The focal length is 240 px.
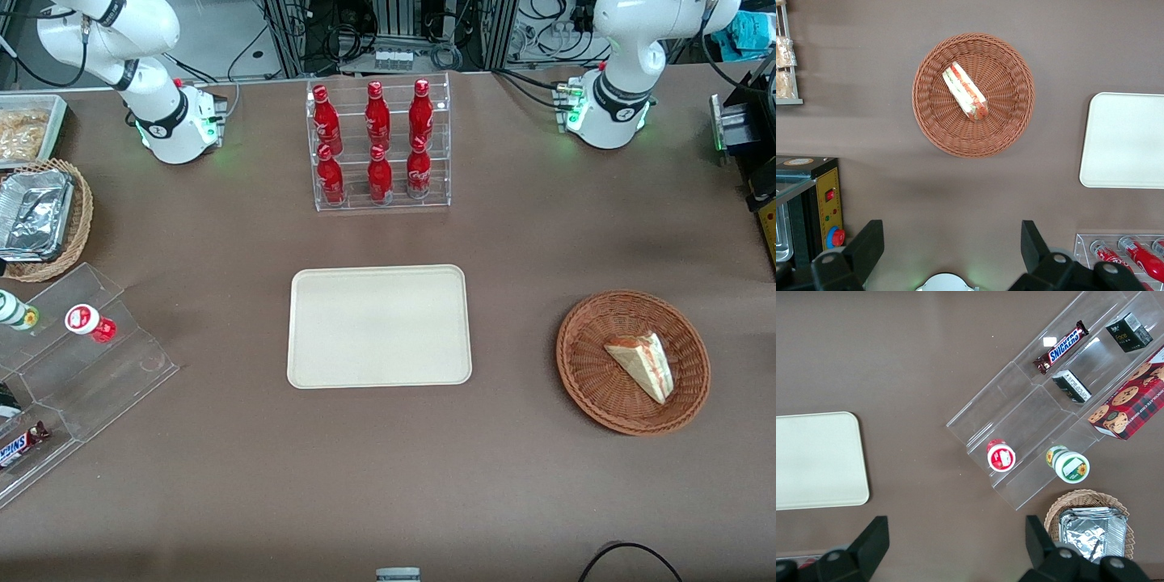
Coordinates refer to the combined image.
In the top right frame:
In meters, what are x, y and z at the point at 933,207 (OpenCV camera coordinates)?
(-0.111, 0.169, 0.682)

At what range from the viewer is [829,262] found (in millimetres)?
102

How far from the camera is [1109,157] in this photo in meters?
0.66

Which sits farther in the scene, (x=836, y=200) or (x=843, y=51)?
(x=836, y=200)

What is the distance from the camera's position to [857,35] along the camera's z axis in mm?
576

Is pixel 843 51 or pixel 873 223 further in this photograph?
pixel 843 51

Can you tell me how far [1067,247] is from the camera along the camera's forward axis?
72.2 centimetres

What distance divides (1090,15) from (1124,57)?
14.0 cm

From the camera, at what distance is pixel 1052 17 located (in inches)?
22.70

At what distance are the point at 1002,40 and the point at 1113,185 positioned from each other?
513 mm

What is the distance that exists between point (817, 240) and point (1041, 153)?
60.9 cm

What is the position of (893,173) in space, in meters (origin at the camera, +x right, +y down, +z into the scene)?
(-0.219, 0.068, 0.656)

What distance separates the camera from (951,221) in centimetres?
69.3

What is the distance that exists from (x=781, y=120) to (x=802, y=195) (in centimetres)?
24.2

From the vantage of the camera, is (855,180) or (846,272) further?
(855,180)

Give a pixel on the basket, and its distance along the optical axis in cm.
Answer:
[927,121], 59.0 cm

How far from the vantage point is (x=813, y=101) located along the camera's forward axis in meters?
0.61

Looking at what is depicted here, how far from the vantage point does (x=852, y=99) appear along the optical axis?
24.00 inches
